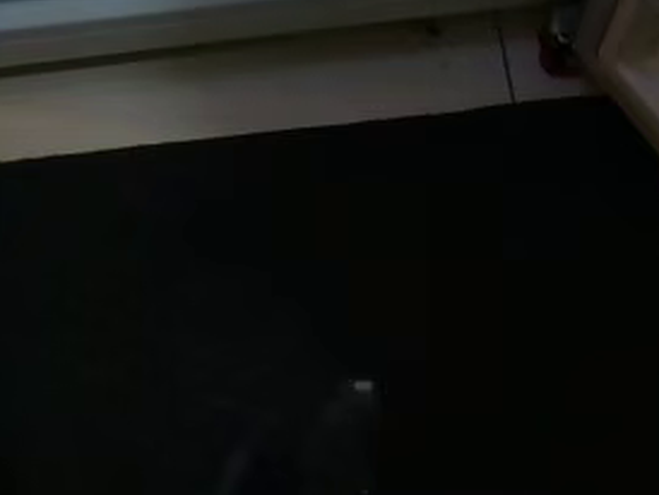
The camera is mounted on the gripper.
**Determine the distance from the spot at pixel <251, 332> to the spot at pixel <217, 376>. Report lengths in m. Digits only.**
0.037

**Determine the distance from the spot at pixel <506, 133> to the spot at pixel <612, 258>. Report lengths in m. Digits only.**
0.125

**Determine the distance from the spot at pixel <155, 114> to the spot at pixel <3, 275>. Report lengths in m. Digits only.**
0.154

**Let me know whether the spot at pixel <251, 332> is farther from the camera than 0.5m. Reply YES or NO.**
YES

**Distance of the spot at pixel <612, 258> from camera < 1.5m? Reply YES or NO.**
YES

**Can you tell how far the spot at pixel <217, 376> is from the camera in m? Digits only.**
0.694

